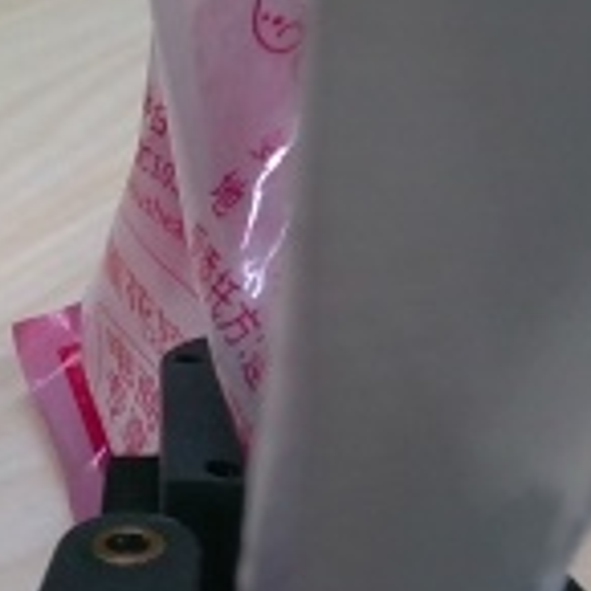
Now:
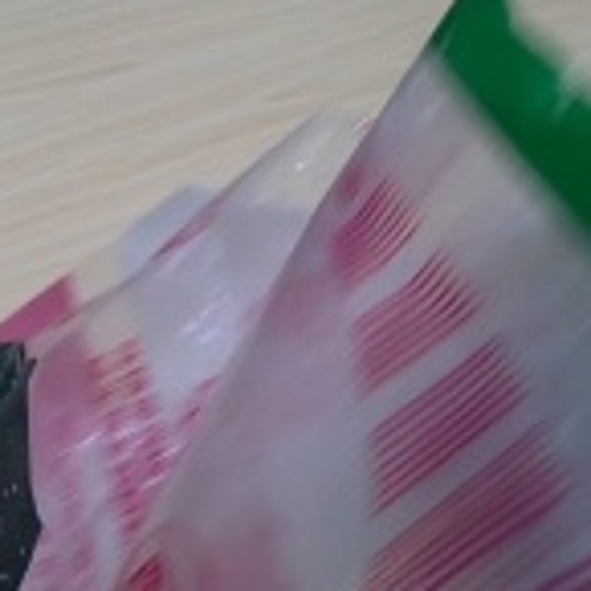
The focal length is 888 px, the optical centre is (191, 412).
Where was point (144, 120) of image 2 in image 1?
out of view
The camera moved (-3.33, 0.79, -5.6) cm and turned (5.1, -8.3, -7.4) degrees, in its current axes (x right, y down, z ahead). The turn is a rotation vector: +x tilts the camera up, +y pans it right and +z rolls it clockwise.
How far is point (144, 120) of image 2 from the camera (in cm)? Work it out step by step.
Same point in image 1: out of view, so can't triangulate
Estimated depth ≈ 36.0 cm
